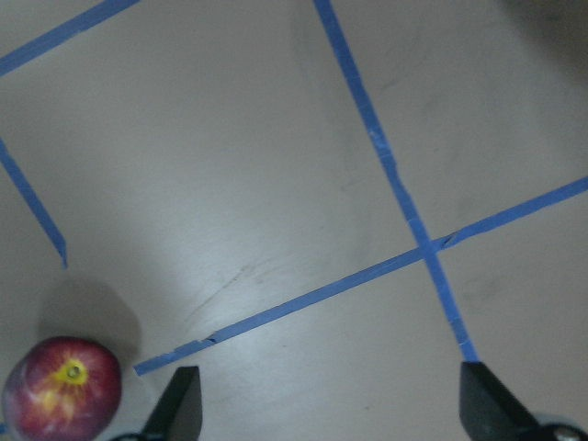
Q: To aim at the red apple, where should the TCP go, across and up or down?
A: You'd go 0.166 meters left and 0.067 meters down.
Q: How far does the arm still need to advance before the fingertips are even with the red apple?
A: About 0.112 meters, forward only.
